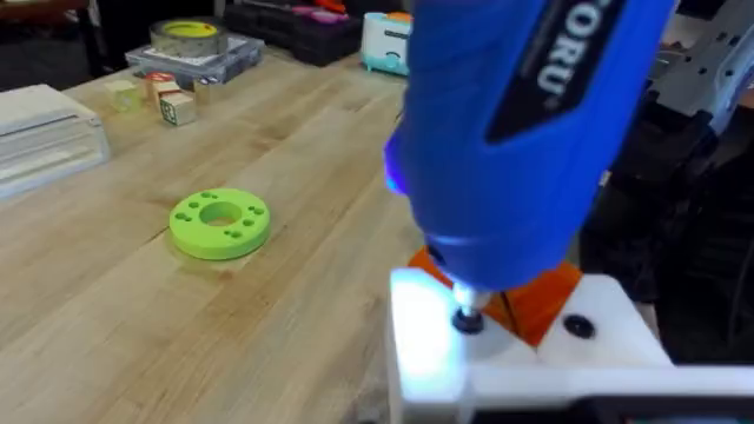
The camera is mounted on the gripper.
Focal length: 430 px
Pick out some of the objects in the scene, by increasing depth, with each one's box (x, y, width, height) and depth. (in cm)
1. blue electric screwdriver: [385, 0, 289, 316]; 7.7 cm
2. green plastic ring: [170, 188, 100, 72]; 41.1 cm
3. wooden block: [160, 93, 37, 33]; 54.4 cm
4. wooden block: [105, 80, 36, 32]; 55.5 cm
5. wooden block: [152, 81, 29, 29]; 56.3 cm
6. wooden block: [144, 72, 30, 35]; 58.5 cm
7. wooden block: [193, 77, 32, 29]; 60.1 cm
8. roll of tape: [151, 18, 76, 40]; 63.6 cm
9. clear plastic case: [126, 34, 138, 57]; 71.2 cm
10. toy toaster: [362, 13, 49, 62]; 76.3 cm
11. black case: [224, 1, 138, 65]; 76.7 cm

